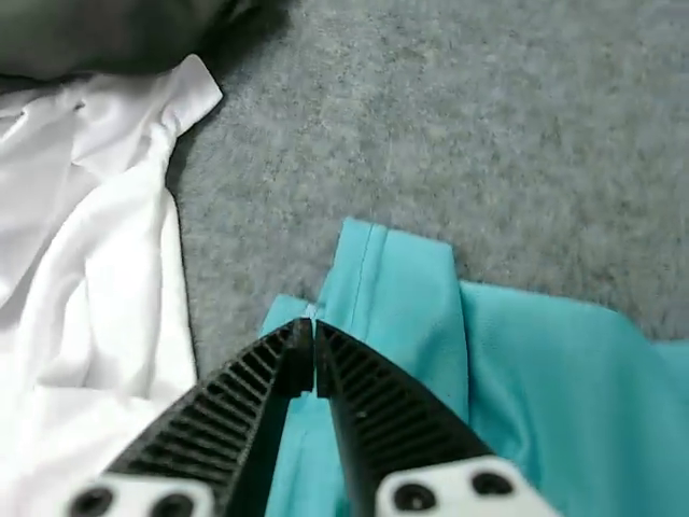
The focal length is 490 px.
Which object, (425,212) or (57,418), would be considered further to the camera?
(425,212)

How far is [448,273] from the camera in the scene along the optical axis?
0.20 metres

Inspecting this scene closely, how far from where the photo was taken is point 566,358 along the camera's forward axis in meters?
0.19

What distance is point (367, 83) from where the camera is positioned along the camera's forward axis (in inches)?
9.57

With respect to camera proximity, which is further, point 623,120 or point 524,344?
point 623,120

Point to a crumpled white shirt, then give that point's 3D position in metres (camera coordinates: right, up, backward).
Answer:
(86, 269), at (-0.109, -0.007, -0.218)

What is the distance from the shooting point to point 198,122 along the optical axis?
0.24m

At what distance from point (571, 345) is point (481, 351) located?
0.03m

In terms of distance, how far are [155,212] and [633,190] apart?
0.700 feet

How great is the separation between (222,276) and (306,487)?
94 mm

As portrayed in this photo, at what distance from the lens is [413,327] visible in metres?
0.20

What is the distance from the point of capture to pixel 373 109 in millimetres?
239

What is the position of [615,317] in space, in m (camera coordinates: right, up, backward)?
(0.111, -0.025, -0.192)

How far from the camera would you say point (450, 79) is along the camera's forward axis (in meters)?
0.24

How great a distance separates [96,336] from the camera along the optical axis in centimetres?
20.8

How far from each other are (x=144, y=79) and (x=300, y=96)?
77 mm

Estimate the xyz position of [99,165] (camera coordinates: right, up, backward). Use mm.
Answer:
(-109, 41, -230)

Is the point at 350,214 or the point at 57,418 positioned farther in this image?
the point at 350,214
